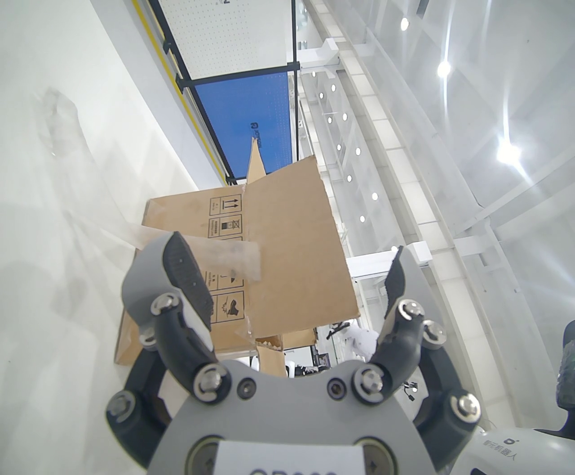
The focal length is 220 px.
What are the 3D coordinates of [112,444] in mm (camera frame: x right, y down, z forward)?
(-189, 215, 200)

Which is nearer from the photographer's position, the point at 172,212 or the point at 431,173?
the point at 172,212

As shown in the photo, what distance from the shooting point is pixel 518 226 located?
3.430 m

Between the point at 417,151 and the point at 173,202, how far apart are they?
21.745ft

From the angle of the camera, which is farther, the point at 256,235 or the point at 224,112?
the point at 224,112

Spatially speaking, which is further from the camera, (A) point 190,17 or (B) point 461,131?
(B) point 461,131

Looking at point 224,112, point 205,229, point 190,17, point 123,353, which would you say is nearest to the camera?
point 123,353

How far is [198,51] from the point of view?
1782mm

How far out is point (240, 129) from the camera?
8.435 feet

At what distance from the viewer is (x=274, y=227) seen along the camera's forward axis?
27.2 centimetres

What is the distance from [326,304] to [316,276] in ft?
0.099

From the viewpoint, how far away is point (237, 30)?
5.554 feet

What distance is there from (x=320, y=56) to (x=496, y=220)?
21.315 ft

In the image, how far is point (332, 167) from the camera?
24.890 ft

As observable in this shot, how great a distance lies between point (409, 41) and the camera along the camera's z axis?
457.9 centimetres

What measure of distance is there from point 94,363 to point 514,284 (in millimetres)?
5506

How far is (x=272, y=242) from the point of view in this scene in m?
0.264

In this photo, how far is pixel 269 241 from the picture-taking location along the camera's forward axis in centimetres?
26.6

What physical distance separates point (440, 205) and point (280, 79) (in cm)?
506.7

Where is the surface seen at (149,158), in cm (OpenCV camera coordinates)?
(-24.8, -13.5, 35.8)

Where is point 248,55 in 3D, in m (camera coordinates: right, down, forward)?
(-0.419, -1.648, 1.875)

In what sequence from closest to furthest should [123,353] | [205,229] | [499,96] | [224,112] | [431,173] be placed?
[123,353]
[205,229]
[224,112]
[499,96]
[431,173]

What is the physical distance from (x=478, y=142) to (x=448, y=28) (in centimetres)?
215.8
